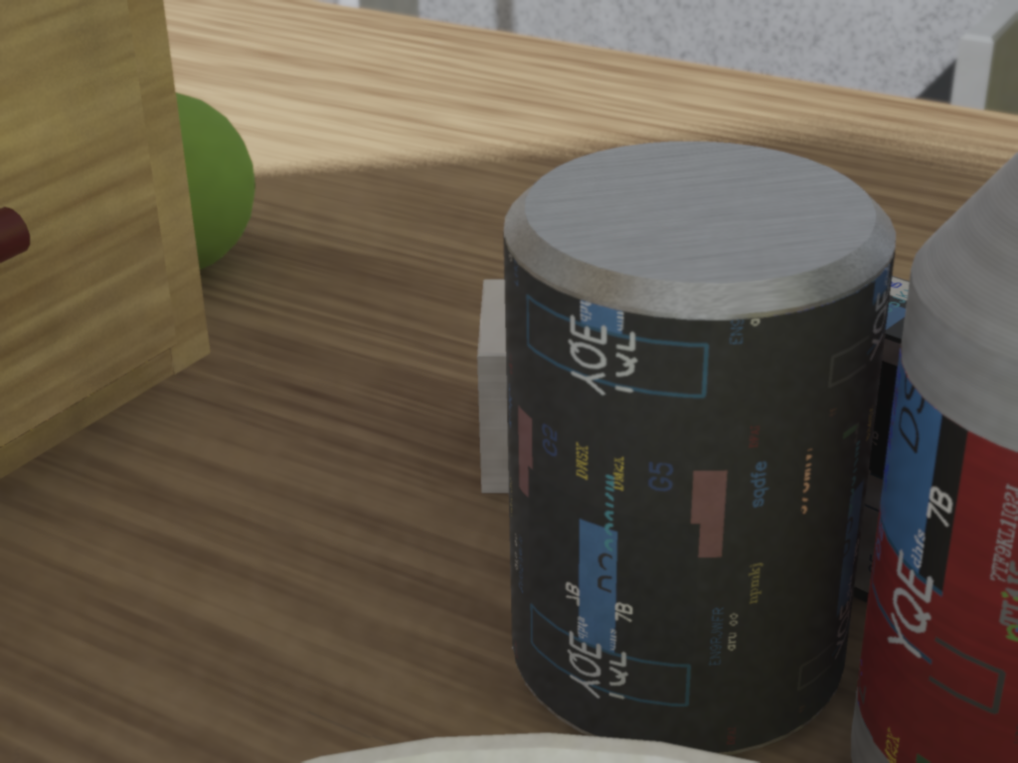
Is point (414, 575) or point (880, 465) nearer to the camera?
point (880, 465)

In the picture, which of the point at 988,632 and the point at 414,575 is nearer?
the point at 988,632

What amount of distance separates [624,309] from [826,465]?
5.3 cm

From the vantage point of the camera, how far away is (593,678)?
308 mm

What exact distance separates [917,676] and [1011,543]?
1.55 inches

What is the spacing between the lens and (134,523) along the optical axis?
39.2 cm

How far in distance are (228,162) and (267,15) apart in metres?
0.308

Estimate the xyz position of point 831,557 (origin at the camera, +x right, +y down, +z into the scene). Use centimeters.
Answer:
(6.3, 3.5, 29.8)

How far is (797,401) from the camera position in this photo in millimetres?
271

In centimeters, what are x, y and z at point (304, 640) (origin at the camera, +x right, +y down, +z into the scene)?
(-4.7, 6.0, 35.1)

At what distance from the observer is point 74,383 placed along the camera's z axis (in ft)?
1.338

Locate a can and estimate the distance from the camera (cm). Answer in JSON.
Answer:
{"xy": [690, 436], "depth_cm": 27.2}

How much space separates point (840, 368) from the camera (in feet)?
0.898

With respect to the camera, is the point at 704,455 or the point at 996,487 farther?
the point at 704,455

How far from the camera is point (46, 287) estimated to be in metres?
0.391

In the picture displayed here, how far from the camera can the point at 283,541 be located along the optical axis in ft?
1.259

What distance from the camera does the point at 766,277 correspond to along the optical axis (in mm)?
262

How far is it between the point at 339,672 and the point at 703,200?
0.134 m
